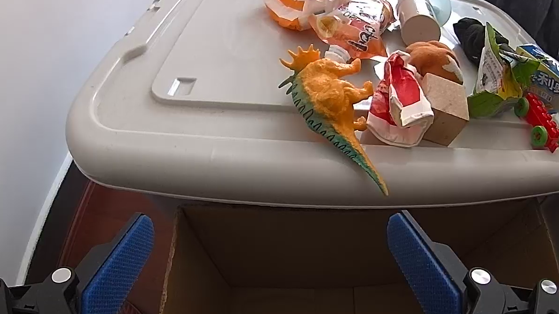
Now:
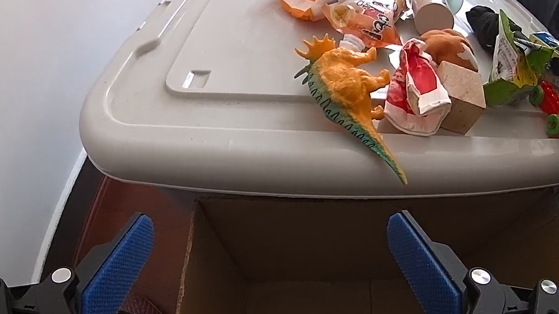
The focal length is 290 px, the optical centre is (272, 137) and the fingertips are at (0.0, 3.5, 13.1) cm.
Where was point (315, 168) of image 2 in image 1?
[297, 178]
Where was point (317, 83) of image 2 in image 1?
[300, 93]
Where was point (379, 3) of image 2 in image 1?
[366, 14]
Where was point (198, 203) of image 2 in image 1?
[181, 210]
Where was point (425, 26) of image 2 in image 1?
[411, 38]
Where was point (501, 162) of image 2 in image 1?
[484, 173]
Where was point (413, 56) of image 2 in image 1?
[398, 67]
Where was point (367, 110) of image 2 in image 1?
[350, 121]
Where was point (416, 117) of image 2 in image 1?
[398, 128]
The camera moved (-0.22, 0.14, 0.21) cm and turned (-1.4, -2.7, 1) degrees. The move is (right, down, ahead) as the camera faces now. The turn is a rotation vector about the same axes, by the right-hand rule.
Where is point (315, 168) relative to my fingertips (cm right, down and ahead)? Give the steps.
In image 1: (297, 178)
Lens distortion: small
Corrected for the turn = (297, 178) rotated by (1.4, 2.7, -1) degrees = (311, 170)
Parallax in x = 311 - 315 = -4 px, too small to triangulate
Depth ≈ 17.3 cm
Right of the camera = (x - centre x) * depth / focal length = (315 - 272) * 17.3 / 290 = 2.6 cm
Down from the camera = (y - centre y) * depth / focal length = (168 - 137) * 17.3 / 290 = 1.8 cm
From the fingertips = (right, down, depth) - fingertips = (2.6, 1.8, 17.3) - (0.0, 3.5, 13.1) = (2.6, -1.7, 4.2) cm
Between the fingers? no
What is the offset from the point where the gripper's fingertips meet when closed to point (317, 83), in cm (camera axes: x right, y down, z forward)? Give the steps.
In image 1: (300, 93)
Lens distortion: small
Corrected for the turn = (300, 93) rotated by (1.4, 2.7, -1) degrees = (313, 85)
Parallax in x = 313 - 317 = -4 px, too small to triangulate
Depth ≈ 18.3 cm
Right of the camera = (x - centre x) * depth / focal length = (317 - 272) * 18.3 / 290 = 2.8 cm
Down from the camera = (y - centre y) * depth / focal length = (83 - 137) * 18.3 / 290 = -3.4 cm
From the fingertips = (right, down, depth) - fingertips = (2.8, -3.4, 18.3) - (0.0, 3.5, 13.1) = (2.8, -6.9, 5.2) cm
Between the fingers? no
